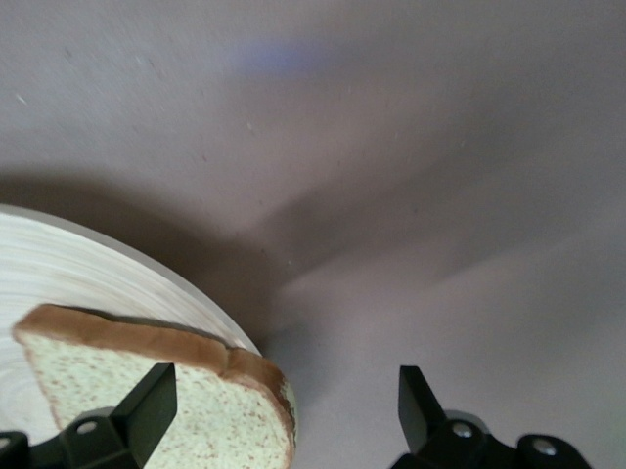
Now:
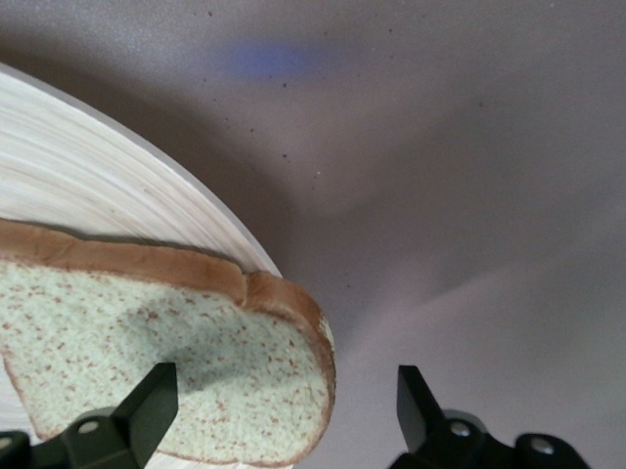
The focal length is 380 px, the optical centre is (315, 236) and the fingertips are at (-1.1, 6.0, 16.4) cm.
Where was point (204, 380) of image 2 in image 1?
[198, 427]
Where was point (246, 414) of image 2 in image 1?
[230, 453]
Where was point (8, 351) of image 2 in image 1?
[55, 399]
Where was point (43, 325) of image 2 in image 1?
[81, 383]
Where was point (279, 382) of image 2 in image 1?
[252, 430]
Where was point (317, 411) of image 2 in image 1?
[282, 452]
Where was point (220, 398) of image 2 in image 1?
[210, 440]
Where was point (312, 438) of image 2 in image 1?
out of view
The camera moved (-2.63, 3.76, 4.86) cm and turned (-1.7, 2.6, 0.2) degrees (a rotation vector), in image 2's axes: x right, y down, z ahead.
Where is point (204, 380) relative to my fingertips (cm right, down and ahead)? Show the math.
In image 1: (198, 427)
Lens distortion: small, but the shift is too small to rely on once the turn is undone
Estimated depth ≈ 14.7 cm
Right of the camera = (x - centre x) × depth / focal length = (204 - 315) × 14.7 / 380 = -4.3 cm
Down from the camera = (y - centre y) × depth / focal length = (380 - 236) × 14.7 / 380 = 5.6 cm
From the fingertips = (right, down, depth) - fingertips = (-4.3, 5.6, 14.7) - (-1.1, 6.0, 16.4) = (-3.2, -0.4, -1.7) cm
Would closing now pinch that exact spot? maybe
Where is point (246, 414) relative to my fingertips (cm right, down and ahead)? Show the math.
In image 1: (230, 453)
Lens distortion: small
Corrected for the turn = (230, 453) rotated by (1.7, -2.6, -0.2) degrees = (214, 441)
Disparity in x = 214 - 246 = -32 px
Pixels from centre = 214 - 315 = -101 px
Depth = (focal length × move right - pixels from centre × move ahead) / disparity = (380 × (-2.63) - (-101) × 4.86) / (-32) = (-999.4 - (-490.86)) / (-32) = -508.54 / (-32) = 15.9 cm
Right of the camera ≈ -2.9 cm
Down from the camera ≈ 7.6 cm
From the fingertips = (right, down, depth) - fingertips = (-2.9, 7.6, 15.9) - (-1.1, 6.0, 16.4) = (-1.8, 1.6, -0.5) cm
Would closing now pinch that exact spot? maybe
